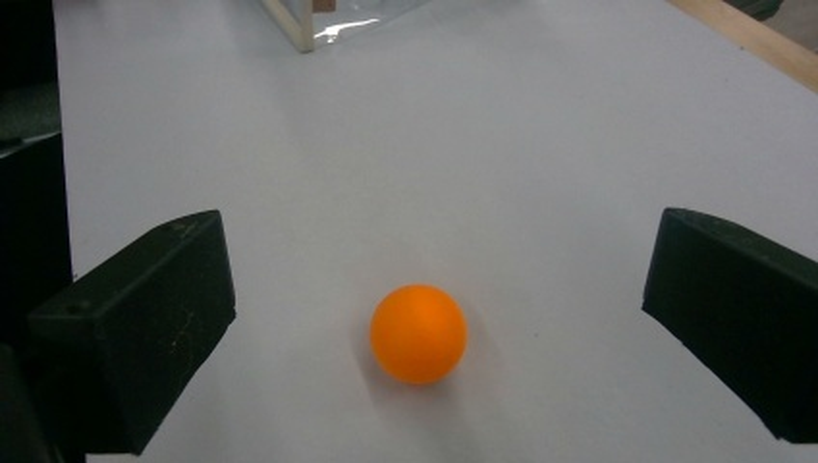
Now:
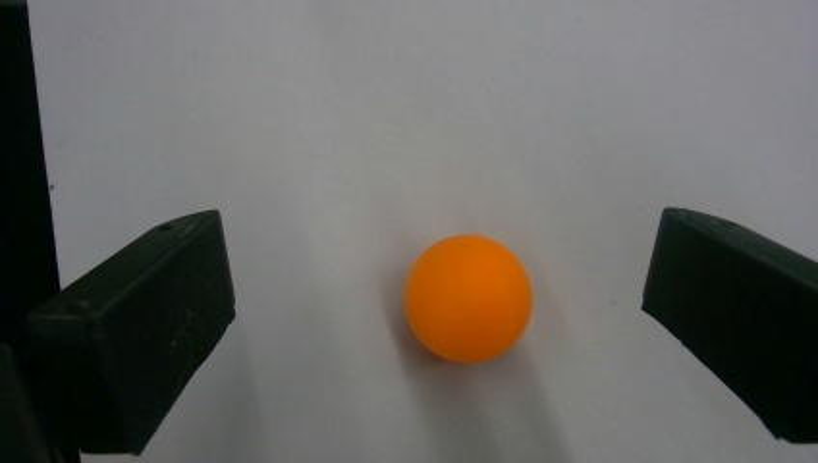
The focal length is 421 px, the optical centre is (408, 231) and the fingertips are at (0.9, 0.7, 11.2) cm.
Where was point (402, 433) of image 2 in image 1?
[371, 452]
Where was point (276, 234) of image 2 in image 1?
[261, 298]
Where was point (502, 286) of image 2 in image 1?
[442, 316]
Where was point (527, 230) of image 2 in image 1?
[465, 284]
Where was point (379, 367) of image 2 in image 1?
[350, 398]
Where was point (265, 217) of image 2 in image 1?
[251, 285]
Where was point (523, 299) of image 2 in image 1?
[462, 331]
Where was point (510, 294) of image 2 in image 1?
[448, 322]
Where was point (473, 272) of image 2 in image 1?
[420, 307]
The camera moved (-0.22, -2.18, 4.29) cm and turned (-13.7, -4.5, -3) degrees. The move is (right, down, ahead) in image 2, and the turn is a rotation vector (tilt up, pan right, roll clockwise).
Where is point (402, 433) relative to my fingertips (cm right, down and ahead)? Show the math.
Match in image 1: (371, 452)
Lens distortion: small
Without the rotation = (371, 452) rotated by (13.7, 4.5, 3) degrees = (398, 334)
Disparity in y = 334 − 433 = -99 px
Pixels from centre = 334 − 231 = 103 px
Depth = (focal length × move down − pixels from centre × move ahead) ÷ disparity = (421 × (-2.18) − 103 × 4.29) ÷ (-99) = (-917.78 − 441.87) ÷ (-99) = -1359.65 ÷ (-99) = 13.7 cm
Right of the camera = (x − centre x) × depth ÷ focal length = (402 − 408) × 13.7 ÷ 421 = -0.2 cm
Down from the camera = (y − centre y) × depth ÷ focal length = (433 − 231) × 13.7 ÷ 421 = 6.6 cm
Offset = (right, down, depth) − fingertips = (-0.2, 6.6, 13.7) − (0.9, 0.7, 11.2) = (-1.1, 5.9, 2.5) cm
Would closing now pinch that exact spot? no
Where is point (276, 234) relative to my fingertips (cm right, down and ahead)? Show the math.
Match in image 1: (261, 298)
Lens distortion: small
Without the rotation = (261, 298) rotated by (13.7, 4.5, 3) degrees = (298, 190)
Disparity in y = 190 − 234 = -44 px
Pixels from centre = 190 − 231 = -41 px
Depth = (focal length × move down − pixels from centre × move ahead) ÷ disparity = (421 × (-2.18) − (-41) × 4.29) ÷ (-44) = (-917.78 − (-175.89)) ÷ (-44) = -741.89 ÷ (-44) = 16.9 cm
Right of the camera = (x − centre x) × depth ÷ focal length = (276 − 408) × 16.9 ÷ 421 = -5.3 cm
Down from the camera = (y − centre y) × depth ÷ focal length = (234 − 231) × 16.9 ÷ 421 = 0.1 cm
Offset = (right, down, depth) − fingertips = (-5.3, 0.1, 16.9) − (0.9, 0.7, 11.2) = (-6.2, -0.6, 5.7) cm
Would closing now pinch that exact spot? no
